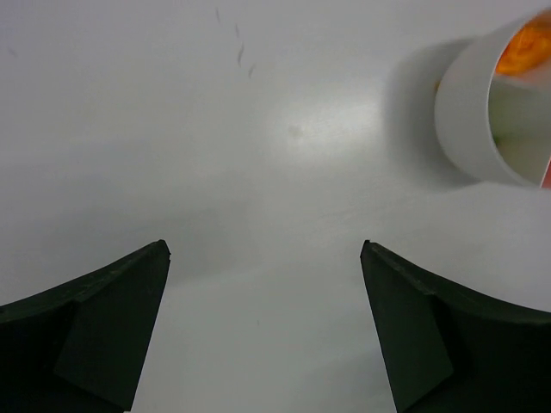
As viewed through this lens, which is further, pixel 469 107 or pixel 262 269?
pixel 262 269

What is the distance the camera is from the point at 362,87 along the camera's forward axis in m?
0.34

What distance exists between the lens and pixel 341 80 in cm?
33.1

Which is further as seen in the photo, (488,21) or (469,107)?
(488,21)

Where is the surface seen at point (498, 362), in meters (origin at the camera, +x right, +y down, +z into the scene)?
(0.038, 0.027, 0.058)

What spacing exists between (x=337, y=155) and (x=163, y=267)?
0.24 meters

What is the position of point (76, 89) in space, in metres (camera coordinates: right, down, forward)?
(-0.183, -0.107, 0.302)

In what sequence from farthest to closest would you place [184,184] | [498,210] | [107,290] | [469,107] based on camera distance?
[498,210]
[184,184]
[469,107]
[107,290]

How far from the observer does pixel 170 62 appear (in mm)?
308

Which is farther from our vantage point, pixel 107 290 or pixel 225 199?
pixel 225 199

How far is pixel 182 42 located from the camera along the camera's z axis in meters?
0.31

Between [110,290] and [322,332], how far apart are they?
1.038ft

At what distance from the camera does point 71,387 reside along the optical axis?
81 millimetres

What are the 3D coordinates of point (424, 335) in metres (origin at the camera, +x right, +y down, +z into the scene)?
(0.038, 0.033, 0.087)

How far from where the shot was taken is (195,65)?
31.2 cm

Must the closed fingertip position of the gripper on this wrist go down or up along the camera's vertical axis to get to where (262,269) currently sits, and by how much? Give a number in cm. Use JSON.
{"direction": "down", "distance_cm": 4.8}

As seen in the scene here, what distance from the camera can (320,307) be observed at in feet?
1.22

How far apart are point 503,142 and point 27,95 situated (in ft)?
1.46

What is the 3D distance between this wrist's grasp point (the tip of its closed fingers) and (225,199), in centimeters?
19.5

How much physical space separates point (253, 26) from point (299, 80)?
0.07 meters

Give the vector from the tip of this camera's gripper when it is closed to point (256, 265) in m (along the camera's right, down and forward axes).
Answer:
(-0.016, 0.043, 0.204)

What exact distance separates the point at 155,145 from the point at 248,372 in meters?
0.26

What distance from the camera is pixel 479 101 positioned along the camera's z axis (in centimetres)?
26.4

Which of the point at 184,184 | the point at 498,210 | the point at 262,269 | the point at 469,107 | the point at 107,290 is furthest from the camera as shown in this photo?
the point at 498,210

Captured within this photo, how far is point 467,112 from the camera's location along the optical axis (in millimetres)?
278

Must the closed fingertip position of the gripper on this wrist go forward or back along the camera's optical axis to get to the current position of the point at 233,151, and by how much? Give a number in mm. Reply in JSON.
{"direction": "forward", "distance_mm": 181}

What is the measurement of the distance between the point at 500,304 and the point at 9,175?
0.38 meters
